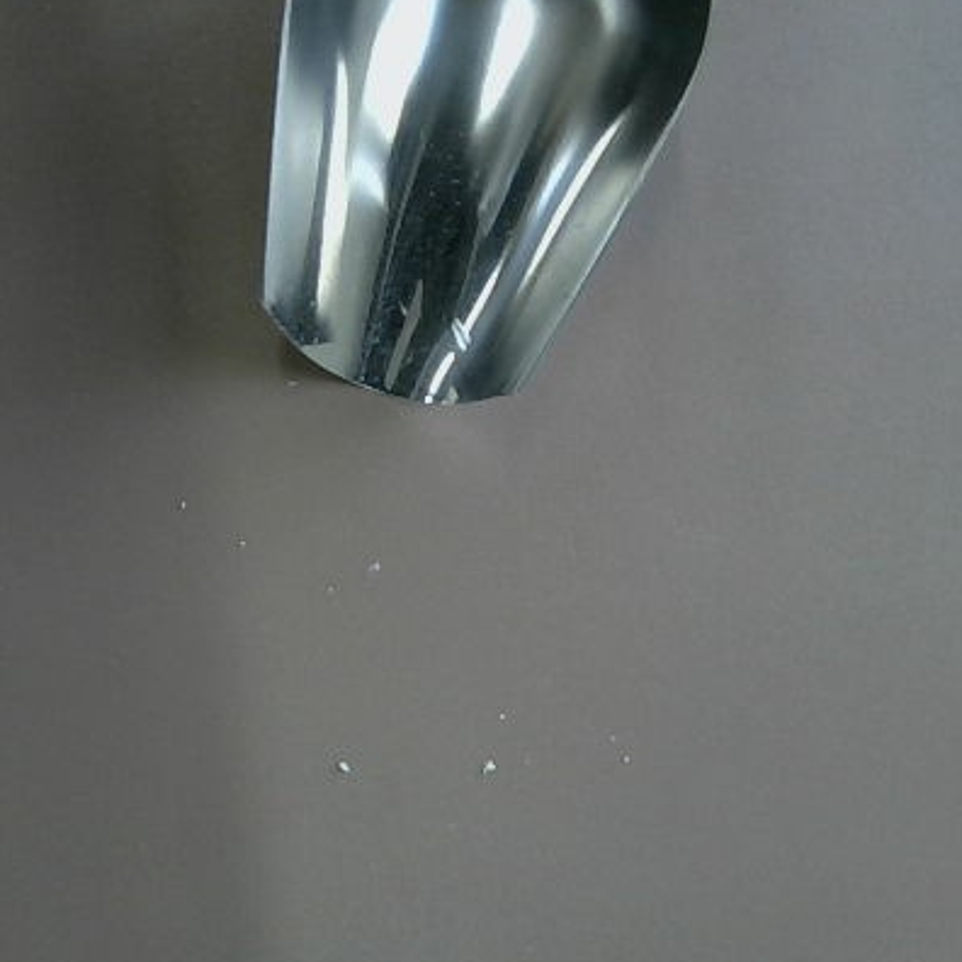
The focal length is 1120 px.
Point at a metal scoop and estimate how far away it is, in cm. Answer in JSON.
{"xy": [499, 8], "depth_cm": 27.6}
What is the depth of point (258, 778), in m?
0.306
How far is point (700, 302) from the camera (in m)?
0.303
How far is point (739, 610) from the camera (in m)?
0.309
